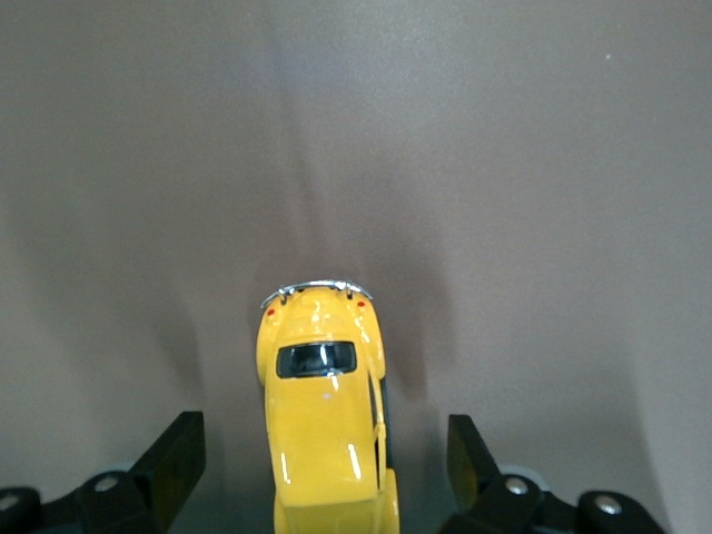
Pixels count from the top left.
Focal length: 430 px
* **pixel column 550, row 275 camera distance:** 16.7 cm.
* **pixel column 563, row 283 observed depth:** 16.8 cm.
* **pixel column 100, row 158 distance to camera:** 16.0 cm.
* **depth to pixel column 86, row 138:** 15.9 cm.
* **pixel column 338, row 118 distance to camera:** 16.0 cm.
